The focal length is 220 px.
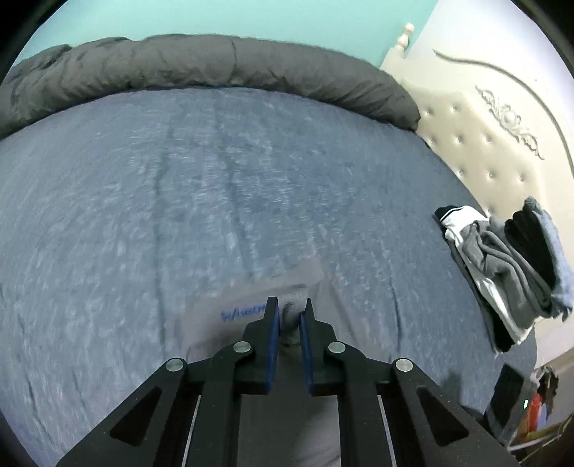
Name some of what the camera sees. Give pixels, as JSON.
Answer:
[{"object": "tufted cream headboard", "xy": [484, 144]}]

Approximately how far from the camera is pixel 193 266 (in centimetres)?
23.0

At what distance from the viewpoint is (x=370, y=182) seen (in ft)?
1.474

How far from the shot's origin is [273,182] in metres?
0.349

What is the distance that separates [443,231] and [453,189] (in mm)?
272

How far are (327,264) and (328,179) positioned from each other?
18.8 centimetres

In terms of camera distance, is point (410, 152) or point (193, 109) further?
point (410, 152)

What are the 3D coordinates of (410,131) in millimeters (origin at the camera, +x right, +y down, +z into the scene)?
(525, -463, 734)

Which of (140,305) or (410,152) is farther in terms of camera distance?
(410,152)

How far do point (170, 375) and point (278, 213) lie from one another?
272 mm

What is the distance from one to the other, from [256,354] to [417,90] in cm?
110.3

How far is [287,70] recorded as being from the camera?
1.620 ft

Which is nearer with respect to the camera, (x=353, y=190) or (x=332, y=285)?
(x=332, y=285)

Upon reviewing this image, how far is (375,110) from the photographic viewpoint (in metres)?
0.646

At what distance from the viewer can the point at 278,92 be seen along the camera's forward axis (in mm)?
552

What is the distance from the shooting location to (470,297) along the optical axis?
33.9 centimetres

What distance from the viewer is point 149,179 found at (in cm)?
27.2

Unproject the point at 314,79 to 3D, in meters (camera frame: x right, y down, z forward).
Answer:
(0.084, -0.491, 0.531)
